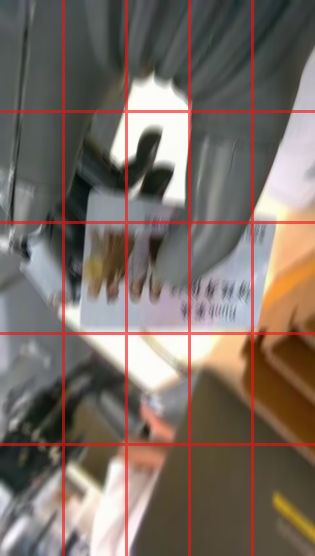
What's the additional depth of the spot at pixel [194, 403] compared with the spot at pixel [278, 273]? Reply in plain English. The depth gap between the spot at pixel [278, 273] and the farther spot at pixel [194, 403] is 3 inches.
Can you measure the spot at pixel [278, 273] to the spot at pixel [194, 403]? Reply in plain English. The spot at pixel [278, 273] and the spot at pixel [194, 403] are 9 inches apart.
